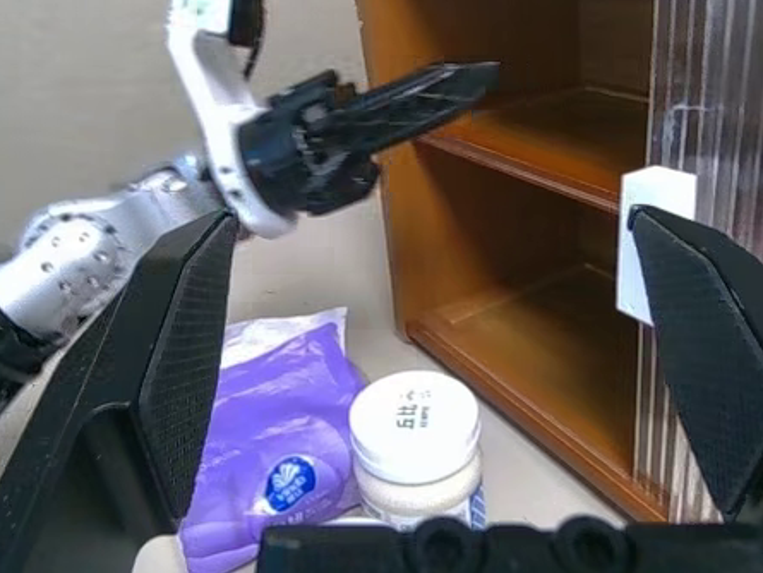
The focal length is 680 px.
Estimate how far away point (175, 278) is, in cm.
8.5
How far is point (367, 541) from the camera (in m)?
0.063
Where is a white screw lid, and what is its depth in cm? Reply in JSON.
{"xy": [417, 416], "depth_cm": 26.9}
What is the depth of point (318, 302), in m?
0.532
